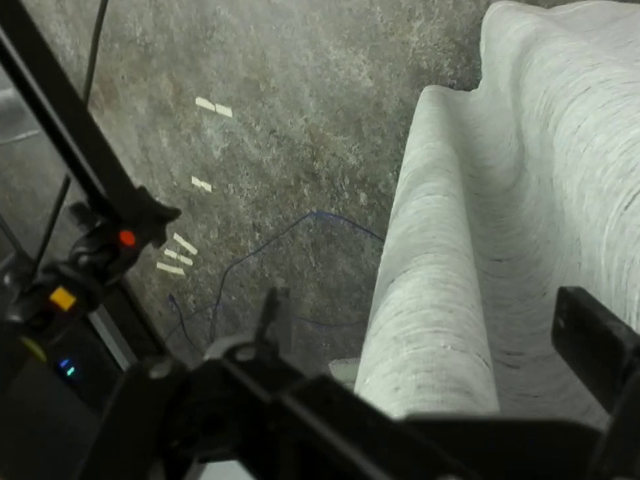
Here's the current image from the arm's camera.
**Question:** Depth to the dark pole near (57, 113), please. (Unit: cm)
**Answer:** 27.5 cm.

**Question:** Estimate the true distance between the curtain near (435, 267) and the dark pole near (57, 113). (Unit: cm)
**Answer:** 25.2 cm.

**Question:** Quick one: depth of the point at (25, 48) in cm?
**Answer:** 26.7 cm.

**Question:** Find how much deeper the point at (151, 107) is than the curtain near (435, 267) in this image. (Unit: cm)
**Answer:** 129.3 cm.

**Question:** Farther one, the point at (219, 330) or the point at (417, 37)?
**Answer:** The point at (219, 330).

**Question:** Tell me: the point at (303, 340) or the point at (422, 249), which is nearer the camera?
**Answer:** The point at (422, 249).

